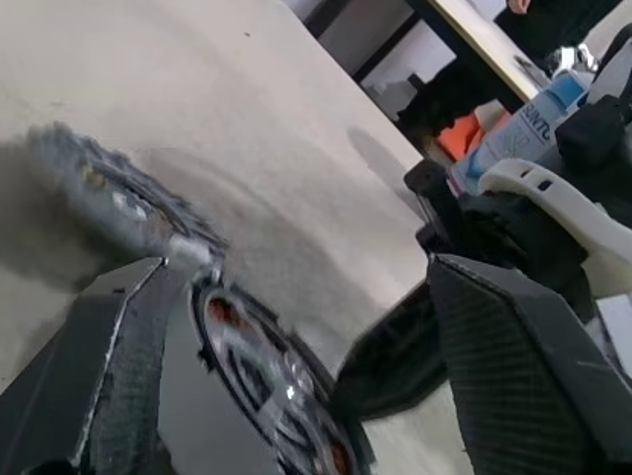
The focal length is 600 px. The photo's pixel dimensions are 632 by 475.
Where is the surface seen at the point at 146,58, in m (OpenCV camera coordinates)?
(-0.084, -0.089, 0.287)

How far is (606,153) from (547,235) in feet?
0.170

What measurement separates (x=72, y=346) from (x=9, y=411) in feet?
0.033

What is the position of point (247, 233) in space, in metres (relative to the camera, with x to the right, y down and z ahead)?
(-0.030, -0.002, 0.251)

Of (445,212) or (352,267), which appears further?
(352,267)

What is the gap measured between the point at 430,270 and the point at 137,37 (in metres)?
0.232

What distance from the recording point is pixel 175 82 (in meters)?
0.291

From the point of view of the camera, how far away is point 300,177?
32.2 cm

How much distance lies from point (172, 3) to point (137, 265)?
0.293 meters

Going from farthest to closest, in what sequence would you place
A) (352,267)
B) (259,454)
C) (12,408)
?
(352,267)
(259,454)
(12,408)

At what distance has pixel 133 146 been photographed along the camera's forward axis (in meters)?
0.231

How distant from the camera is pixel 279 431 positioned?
0.133 m

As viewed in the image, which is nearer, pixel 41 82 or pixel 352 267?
pixel 41 82

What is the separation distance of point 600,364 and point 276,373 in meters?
0.096

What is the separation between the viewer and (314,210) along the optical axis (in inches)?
12.12

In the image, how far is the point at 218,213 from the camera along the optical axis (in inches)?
9.63

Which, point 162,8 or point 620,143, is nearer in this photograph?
point 620,143

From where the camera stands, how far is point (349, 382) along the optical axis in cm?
18.5

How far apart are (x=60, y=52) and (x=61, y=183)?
95 mm

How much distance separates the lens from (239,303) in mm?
164

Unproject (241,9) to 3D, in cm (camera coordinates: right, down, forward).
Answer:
(-5.7, -17.1, 44.1)

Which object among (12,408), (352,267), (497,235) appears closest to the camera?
(12,408)

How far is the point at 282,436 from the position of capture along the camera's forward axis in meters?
0.132
